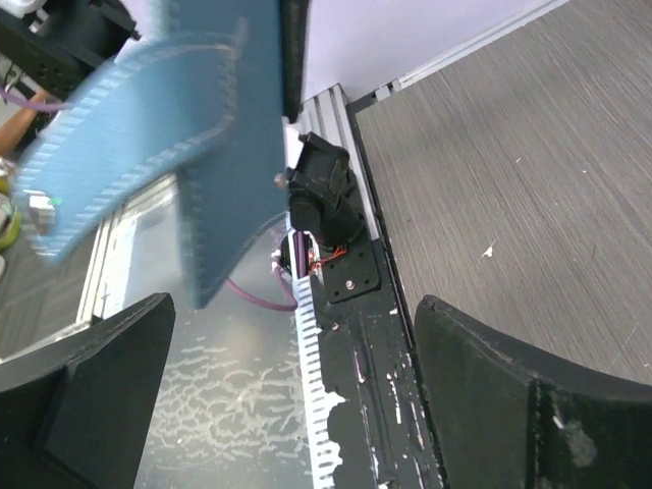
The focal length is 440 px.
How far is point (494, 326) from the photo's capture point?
0.436 metres

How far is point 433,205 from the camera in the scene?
0.542 m

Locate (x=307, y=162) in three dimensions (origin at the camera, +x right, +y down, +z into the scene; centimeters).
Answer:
(-2.1, -8.7, 46.8)

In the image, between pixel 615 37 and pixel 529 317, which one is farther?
pixel 615 37

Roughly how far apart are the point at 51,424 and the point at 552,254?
460 millimetres

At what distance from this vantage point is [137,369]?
0.113 meters

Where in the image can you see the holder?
(209, 132)

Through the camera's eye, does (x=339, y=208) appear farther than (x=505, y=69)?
No

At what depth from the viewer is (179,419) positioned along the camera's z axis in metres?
0.556

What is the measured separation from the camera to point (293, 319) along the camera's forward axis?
553 mm

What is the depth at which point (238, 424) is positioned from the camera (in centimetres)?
51.0

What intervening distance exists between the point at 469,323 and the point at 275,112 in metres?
0.092

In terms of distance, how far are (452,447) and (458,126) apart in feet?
1.755

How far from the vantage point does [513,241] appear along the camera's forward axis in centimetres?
47.1

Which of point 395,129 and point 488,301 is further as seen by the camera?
point 395,129

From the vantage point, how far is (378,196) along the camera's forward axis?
59.2 centimetres

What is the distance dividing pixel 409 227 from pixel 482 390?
45.5 cm

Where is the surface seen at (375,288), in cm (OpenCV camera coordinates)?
(5.7, 5.1, 51.5)
